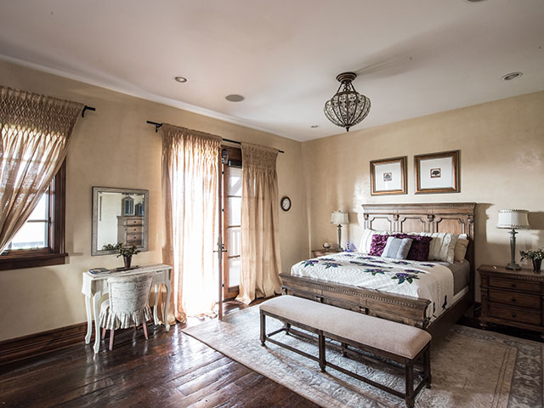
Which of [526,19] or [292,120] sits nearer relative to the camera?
[526,19]

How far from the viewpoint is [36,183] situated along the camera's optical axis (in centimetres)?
284

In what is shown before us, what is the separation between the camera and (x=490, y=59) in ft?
9.30

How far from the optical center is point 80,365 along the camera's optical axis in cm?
270

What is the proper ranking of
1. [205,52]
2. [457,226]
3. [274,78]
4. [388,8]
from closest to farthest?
[388,8] → [205,52] → [274,78] → [457,226]

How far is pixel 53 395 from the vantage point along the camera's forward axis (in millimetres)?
2271

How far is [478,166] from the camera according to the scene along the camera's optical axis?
4055mm

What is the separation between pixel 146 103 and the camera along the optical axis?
3719 millimetres

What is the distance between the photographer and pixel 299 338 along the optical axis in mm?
3229

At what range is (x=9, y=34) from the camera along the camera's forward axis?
243cm

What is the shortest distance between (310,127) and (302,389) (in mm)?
3986

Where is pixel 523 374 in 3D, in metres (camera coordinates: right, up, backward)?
(2.11, -1.43, -2.48)

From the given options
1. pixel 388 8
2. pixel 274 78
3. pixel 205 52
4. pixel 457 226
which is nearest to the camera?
pixel 388 8

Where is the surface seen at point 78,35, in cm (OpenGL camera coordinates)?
(-158, 138, -242)

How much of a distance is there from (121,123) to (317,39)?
7.94 feet

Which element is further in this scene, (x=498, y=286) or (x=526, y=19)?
(x=498, y=286)

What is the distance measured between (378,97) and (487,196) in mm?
2006

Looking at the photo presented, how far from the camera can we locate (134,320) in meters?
3.04

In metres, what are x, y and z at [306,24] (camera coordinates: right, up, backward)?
(0.27, 1.39, -2.30)

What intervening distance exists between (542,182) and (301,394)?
3.76 meters

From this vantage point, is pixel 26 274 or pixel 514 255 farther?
pixel 514 255

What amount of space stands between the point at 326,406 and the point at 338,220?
337 centimetres

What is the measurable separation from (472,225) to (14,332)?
211 inches
